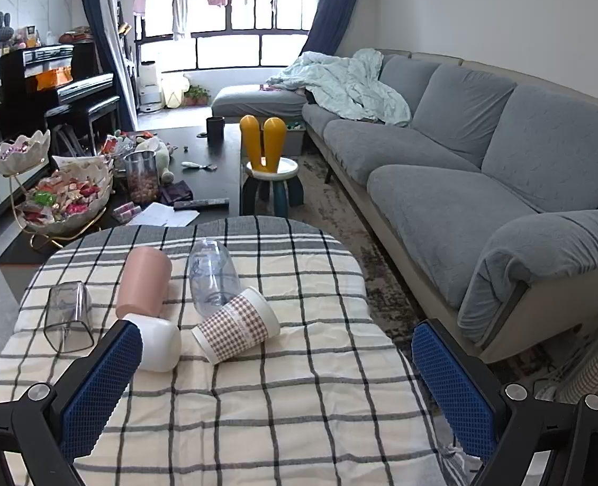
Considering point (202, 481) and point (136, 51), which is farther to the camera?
point (136, 51)

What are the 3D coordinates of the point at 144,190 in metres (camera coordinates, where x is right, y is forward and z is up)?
(-0.456, 0.880, 0.154)

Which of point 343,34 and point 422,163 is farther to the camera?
point 343,34

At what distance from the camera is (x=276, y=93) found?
2.49 meters

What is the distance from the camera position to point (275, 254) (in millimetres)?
571

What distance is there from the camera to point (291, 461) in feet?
0.92

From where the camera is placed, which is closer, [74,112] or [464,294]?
[464,294]

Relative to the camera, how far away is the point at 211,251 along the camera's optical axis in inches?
18.37

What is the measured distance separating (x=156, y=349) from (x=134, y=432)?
104 mm

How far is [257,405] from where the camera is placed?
33.6 cm

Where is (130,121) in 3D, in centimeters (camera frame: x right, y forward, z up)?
(-175.4, 292.1, 126.9)

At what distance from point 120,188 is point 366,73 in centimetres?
213.9

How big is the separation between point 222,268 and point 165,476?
0.28 metres

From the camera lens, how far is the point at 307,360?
0.40 m

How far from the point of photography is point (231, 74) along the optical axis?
4.22 m

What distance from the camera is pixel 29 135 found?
1730mm

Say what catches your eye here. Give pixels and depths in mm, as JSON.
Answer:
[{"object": "grey sofa", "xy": [483, 183], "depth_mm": 1168}]

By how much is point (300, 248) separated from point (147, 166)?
0.57m
